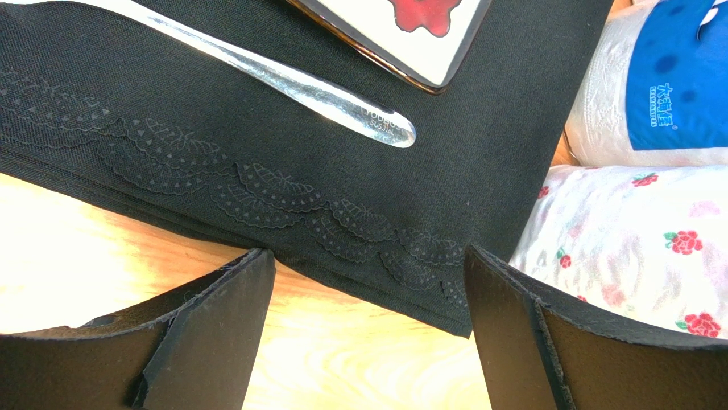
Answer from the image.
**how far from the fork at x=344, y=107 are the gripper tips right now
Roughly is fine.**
0.06 meters.

